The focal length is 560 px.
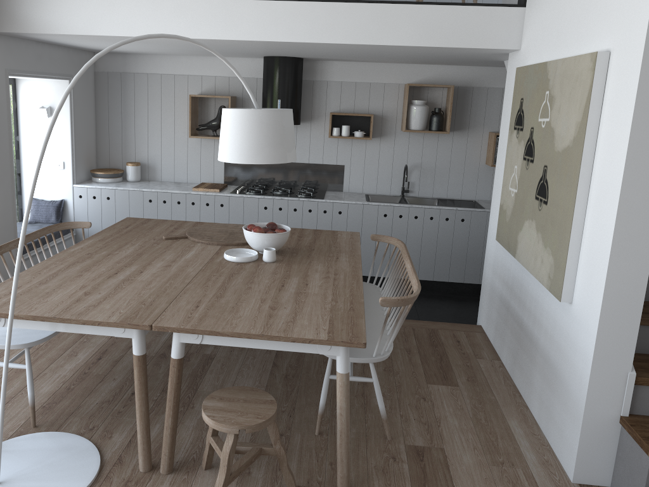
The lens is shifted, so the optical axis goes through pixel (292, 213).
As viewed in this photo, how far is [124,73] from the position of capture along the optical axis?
6.21m

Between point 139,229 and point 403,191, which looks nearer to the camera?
point 139,229

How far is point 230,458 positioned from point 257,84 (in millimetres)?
4508

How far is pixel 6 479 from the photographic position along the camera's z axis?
252 cm

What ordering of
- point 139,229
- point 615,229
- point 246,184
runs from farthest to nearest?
point 246,184 > point 139,229 > point 615,229

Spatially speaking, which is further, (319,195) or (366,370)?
(319,195)

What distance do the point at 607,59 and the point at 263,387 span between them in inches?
101

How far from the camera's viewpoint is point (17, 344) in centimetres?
286

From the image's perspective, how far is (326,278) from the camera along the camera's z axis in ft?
10.5

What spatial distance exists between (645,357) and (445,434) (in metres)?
1.07

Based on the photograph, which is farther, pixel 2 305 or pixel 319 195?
pixel 319 195

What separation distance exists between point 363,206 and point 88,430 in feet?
13.0

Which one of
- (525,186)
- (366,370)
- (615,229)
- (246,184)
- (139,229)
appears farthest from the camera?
(246,184)

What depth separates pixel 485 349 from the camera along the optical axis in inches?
162

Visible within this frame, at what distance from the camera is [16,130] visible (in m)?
5.86

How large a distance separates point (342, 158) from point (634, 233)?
153 inches

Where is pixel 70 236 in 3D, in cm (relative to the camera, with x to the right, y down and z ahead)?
(-234, 25, 591)

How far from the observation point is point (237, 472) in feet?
7.65

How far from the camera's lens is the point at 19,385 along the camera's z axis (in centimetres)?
334

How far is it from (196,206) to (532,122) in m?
3.49

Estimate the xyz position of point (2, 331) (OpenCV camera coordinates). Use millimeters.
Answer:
(-1553, 632, 3003)

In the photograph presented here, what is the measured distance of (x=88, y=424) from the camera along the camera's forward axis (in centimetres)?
298

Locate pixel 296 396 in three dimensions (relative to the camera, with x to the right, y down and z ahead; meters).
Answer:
(0.03, 1.09, 3.36)
